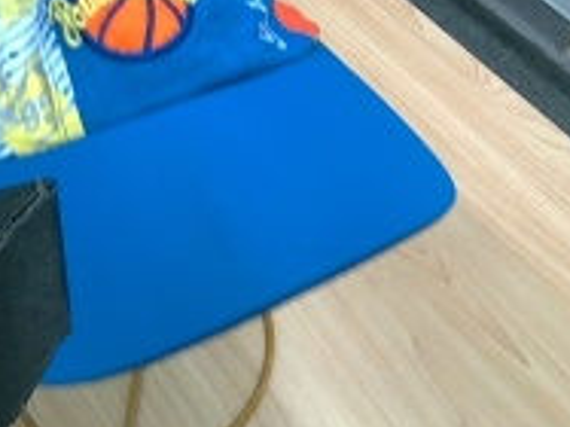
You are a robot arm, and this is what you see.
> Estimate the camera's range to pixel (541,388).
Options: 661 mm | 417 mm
417 mm
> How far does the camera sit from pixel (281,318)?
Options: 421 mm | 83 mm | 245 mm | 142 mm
421 mm
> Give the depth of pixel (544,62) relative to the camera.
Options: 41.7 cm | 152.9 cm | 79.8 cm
152.9 cm
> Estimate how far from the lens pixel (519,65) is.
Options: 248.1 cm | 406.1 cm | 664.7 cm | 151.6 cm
151.6 cm
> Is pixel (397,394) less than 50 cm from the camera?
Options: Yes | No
Yes
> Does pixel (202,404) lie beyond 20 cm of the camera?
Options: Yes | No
Yes
